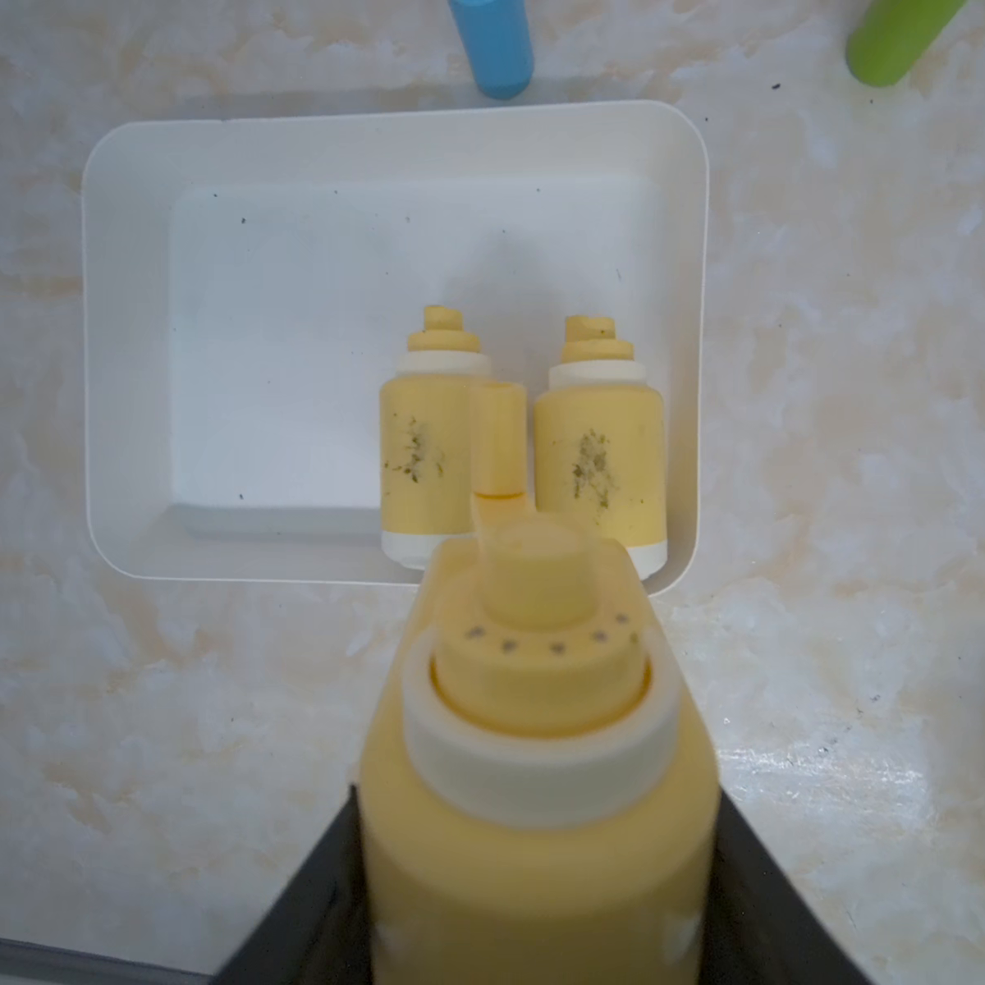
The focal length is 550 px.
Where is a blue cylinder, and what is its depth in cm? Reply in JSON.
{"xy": [502, 32], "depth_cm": 22.4}
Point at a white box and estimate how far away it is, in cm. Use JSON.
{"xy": [278, 240], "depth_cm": 27.5}
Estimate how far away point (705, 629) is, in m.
0.263
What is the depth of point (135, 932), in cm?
30.4
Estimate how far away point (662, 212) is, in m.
0.257
